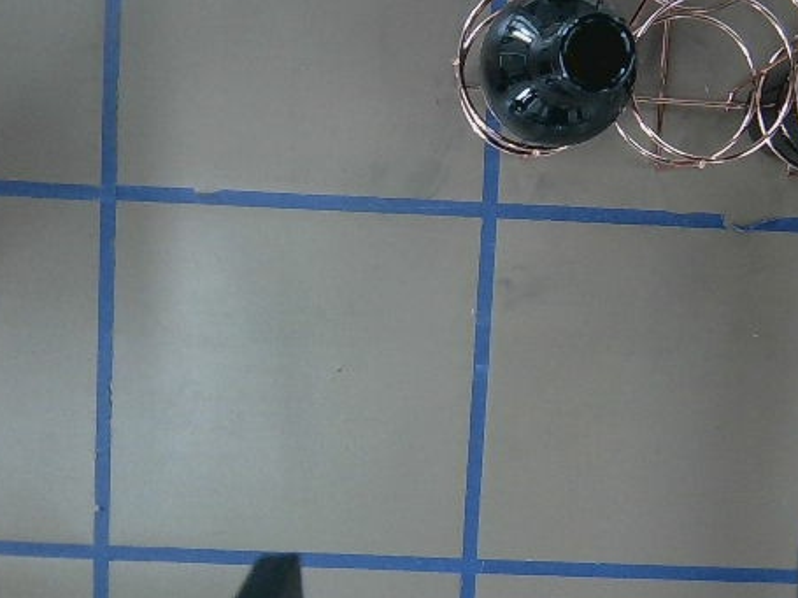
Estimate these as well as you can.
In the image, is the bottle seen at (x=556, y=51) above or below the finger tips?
above
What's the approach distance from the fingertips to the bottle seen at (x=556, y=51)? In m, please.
around 0.131 meters
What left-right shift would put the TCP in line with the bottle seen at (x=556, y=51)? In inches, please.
0.5 inches right
